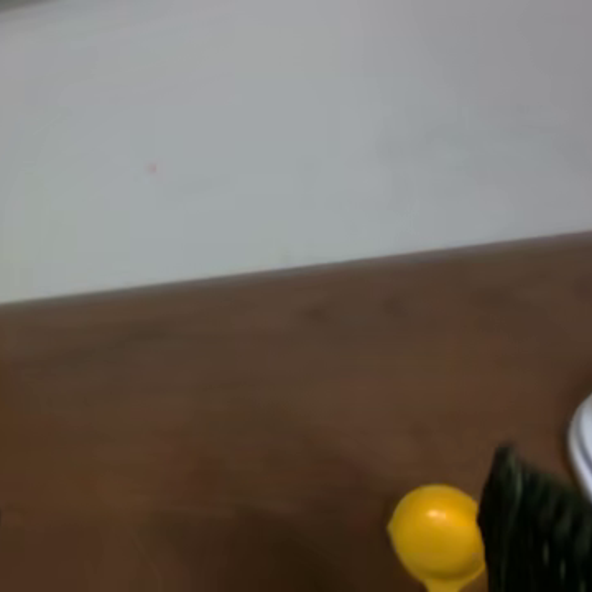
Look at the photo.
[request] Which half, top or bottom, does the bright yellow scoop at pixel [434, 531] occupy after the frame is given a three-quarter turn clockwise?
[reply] top
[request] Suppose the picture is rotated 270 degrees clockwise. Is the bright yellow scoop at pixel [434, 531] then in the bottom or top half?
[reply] top
